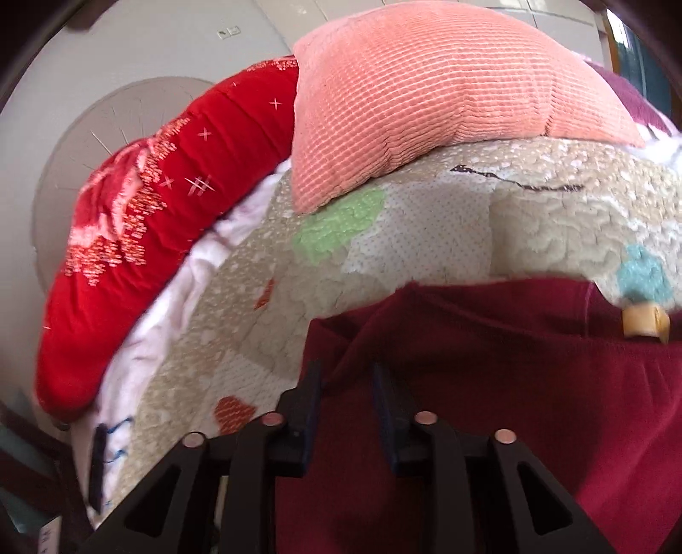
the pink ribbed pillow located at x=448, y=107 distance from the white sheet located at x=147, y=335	457 mm
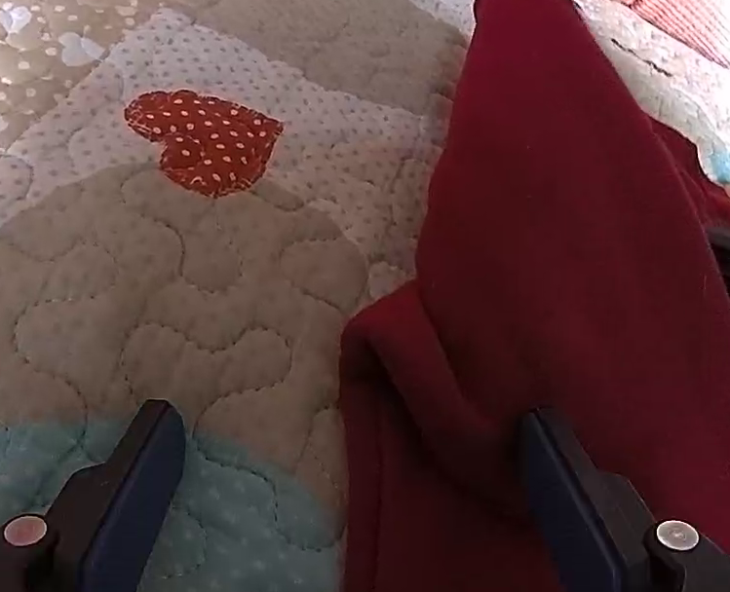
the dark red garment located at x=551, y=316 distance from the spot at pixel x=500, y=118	64 mm
